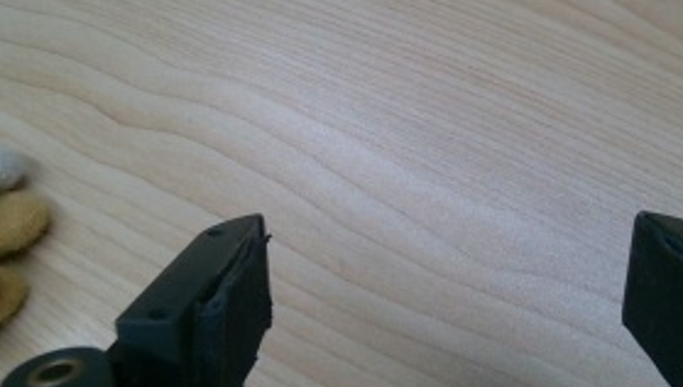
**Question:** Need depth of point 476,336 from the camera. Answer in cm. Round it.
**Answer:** 14 cm

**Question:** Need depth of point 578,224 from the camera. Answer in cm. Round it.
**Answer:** 15 cm

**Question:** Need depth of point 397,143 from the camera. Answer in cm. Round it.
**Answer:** 17 cm

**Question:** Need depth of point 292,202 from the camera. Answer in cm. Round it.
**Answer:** 17 cm

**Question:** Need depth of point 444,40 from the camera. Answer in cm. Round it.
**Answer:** 19 cm

